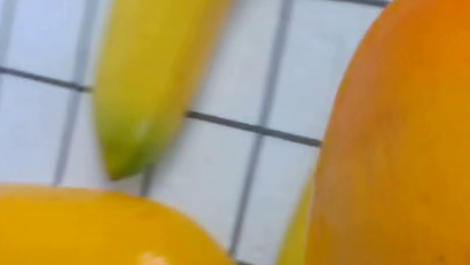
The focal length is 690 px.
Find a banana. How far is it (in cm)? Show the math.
Pixel: (172, 4)
Opposite edges: (108, 30), (203, 70)
Span in the image = √((203 - 108)² + (70 - 30)²) = 103 px
Real span ≈ 3.2 cm
Distance from the camera = focal length · real span / span in the image = 690 · 3.2 / 103 = 21.4 cm
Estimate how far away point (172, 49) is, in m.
0.213
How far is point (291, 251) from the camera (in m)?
0.198
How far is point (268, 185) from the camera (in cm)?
22.9
